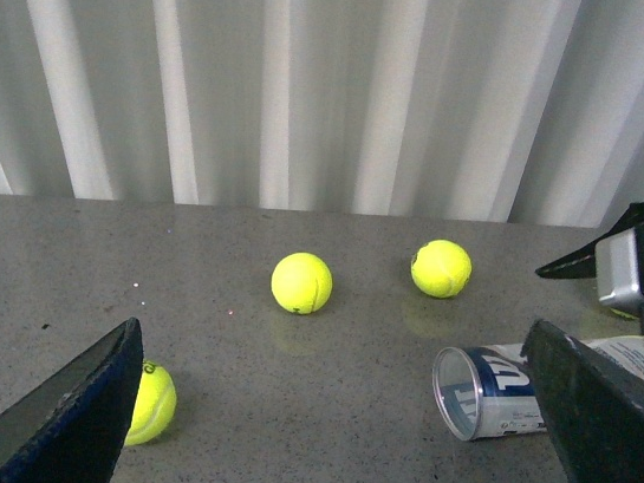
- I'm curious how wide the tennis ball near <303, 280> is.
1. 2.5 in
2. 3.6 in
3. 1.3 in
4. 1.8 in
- 1
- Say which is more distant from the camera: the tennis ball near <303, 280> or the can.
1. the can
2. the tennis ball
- 2
